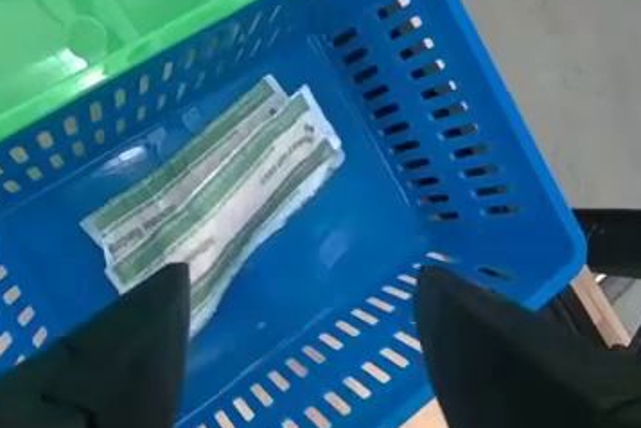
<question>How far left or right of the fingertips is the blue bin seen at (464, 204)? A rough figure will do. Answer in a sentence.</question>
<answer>The side-to-side move that centers the gripper on the blue bin seen at (464, 204) is 6 cm right.</answer>
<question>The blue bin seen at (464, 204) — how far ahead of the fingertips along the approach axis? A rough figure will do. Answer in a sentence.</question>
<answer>In the gripper's forward direction, the gap from the tips to the blue bin seen at (464, 204) measures 8 cm.</answer>
